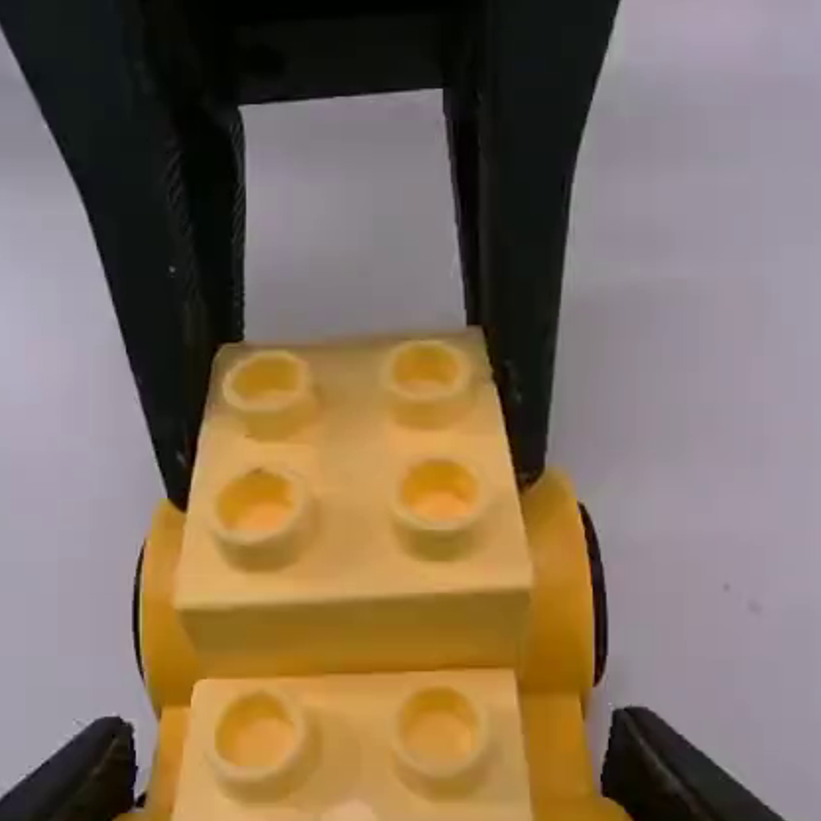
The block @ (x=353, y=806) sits 0.028 m from the gripper's fingertips.
